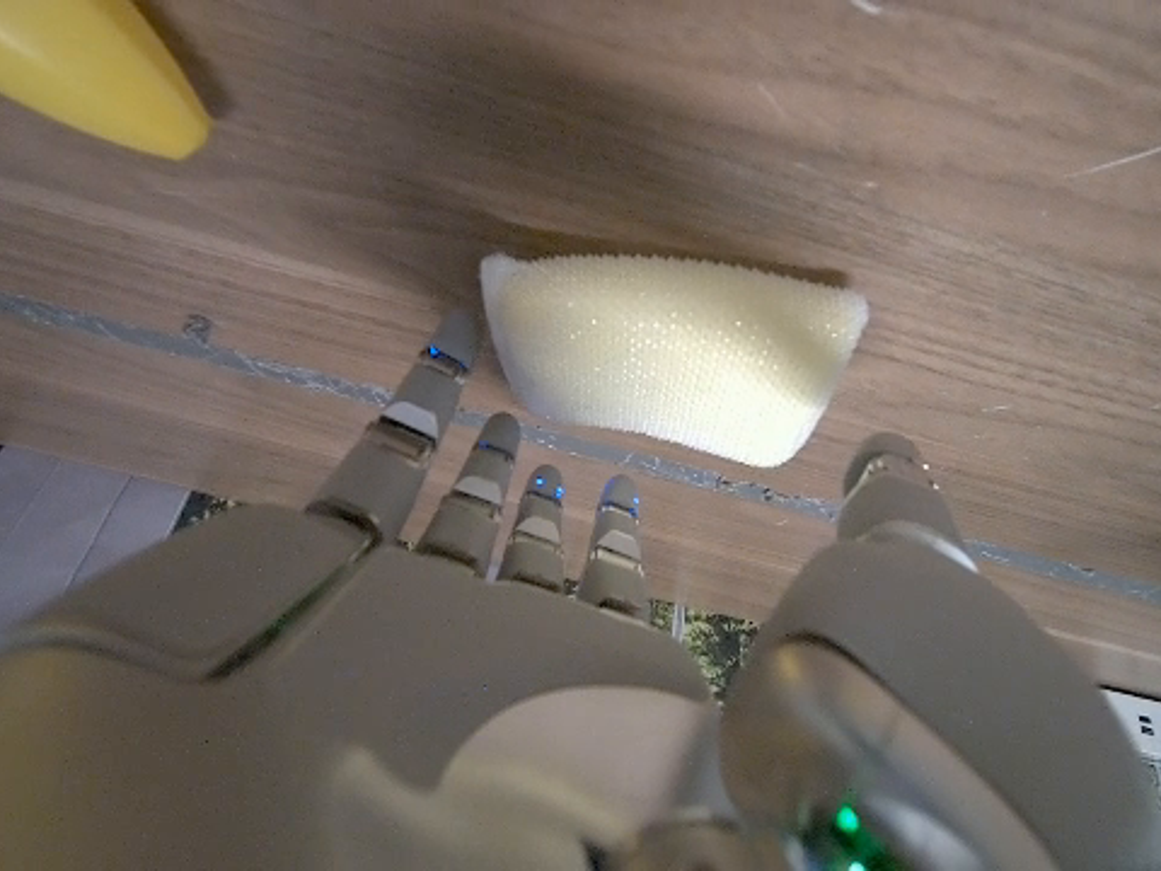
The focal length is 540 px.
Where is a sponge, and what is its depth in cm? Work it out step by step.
Location: (676, 352)
Opposite edges: (486, 314), (837, 384)
Size in the image = √((837 − 486)² + (384 − 314)²) = 358 px
Physical size ≈ 10.5 cm
Distance from the camera = focal length × physical size ÷ size in the image = 540 × 10.5 ÷ 358 = 15.8 cm
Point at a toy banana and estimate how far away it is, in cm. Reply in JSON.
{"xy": [37, 66], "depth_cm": 10.4}
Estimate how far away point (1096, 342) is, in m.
0.153
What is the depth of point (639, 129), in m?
0.123
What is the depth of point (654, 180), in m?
0.134
